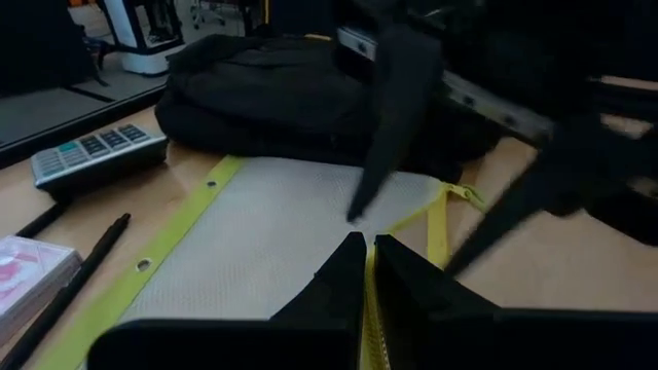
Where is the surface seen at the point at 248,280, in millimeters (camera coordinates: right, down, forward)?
(-64, 70, 255)

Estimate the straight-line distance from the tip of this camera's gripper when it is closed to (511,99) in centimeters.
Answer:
9.9

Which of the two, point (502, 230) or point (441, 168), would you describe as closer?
point (502, 230)

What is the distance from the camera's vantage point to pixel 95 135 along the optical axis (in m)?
0.427

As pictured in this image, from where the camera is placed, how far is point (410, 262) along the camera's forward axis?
79 mm

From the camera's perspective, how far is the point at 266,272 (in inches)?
10.27

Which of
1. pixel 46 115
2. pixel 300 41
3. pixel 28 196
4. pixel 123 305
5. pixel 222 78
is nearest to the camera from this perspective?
pixel 123 305

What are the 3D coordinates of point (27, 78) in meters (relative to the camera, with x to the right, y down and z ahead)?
(-2.601, -0.939, 2.818)

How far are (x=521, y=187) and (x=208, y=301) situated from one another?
0.703 feet

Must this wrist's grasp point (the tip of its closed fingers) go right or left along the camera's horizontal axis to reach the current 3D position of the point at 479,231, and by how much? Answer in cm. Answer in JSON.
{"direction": "right", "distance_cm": 4.3}

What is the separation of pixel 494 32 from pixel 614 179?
73mm

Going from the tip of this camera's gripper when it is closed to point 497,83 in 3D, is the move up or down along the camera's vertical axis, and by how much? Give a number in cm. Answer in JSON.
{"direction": "up", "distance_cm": 6.5}

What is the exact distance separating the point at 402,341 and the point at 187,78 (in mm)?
425

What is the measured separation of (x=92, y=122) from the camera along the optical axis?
0.448 meters

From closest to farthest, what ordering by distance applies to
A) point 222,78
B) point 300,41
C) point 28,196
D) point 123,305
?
point 123,305, point 28,196, point 222,78, point 300,41

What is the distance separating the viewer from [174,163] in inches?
15.13

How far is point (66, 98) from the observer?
2.794 metres

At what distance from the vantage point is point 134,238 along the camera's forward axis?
0.289m

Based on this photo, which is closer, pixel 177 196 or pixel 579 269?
pixel 579 269

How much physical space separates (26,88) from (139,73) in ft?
2.919

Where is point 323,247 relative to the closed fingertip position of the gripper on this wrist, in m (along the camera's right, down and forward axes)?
(-0.017, 0.031, 0.172)

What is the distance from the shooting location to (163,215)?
314 millimetres

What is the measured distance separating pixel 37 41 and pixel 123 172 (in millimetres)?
3518

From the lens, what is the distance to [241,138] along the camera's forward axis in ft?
1.220

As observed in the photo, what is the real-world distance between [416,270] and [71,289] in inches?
10.76

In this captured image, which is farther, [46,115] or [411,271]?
[46,115]

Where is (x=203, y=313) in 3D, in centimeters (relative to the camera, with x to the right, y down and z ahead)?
(-9.0, 8.8, 23.2)
